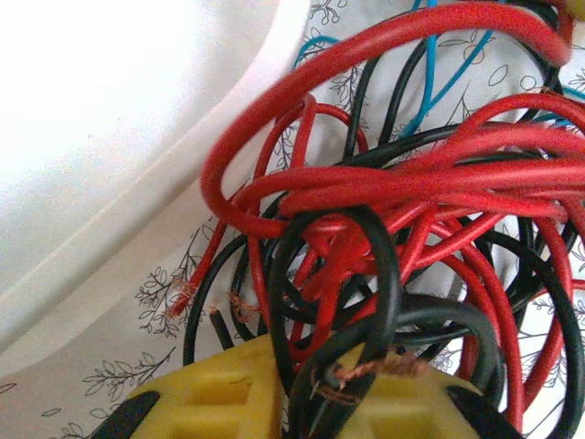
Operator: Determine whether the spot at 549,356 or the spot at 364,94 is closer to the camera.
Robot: spot at 549,356
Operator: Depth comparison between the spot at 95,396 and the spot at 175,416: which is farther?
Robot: spot at 95,396
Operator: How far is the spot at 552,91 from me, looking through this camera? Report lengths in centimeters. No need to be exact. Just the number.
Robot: 13
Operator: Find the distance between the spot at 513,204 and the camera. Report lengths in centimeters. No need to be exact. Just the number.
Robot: 6
